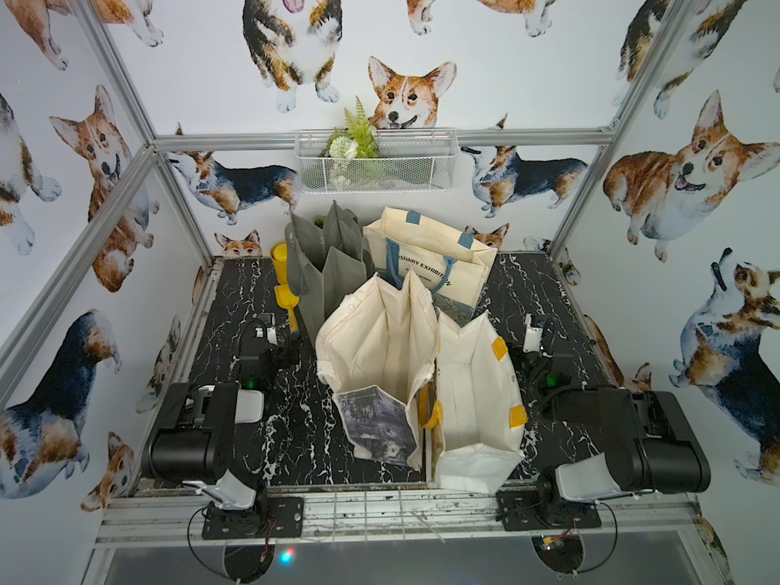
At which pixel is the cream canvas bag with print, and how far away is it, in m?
(378, 344), 0.931 m
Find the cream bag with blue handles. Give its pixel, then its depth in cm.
(454, 264), 90.4 cm
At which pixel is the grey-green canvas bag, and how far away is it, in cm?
(328, 256), 85.2 cm
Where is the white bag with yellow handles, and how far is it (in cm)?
(475, 408), 89.3 cm
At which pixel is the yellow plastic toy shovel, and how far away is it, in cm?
(288, 298), 112.3 cm
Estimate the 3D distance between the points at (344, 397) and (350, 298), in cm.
22.5
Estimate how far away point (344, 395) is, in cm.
64.8
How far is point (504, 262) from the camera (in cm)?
123.0
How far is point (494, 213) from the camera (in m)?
1.167
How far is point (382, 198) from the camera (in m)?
1.118
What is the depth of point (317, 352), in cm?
74.3
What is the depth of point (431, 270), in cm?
96.2
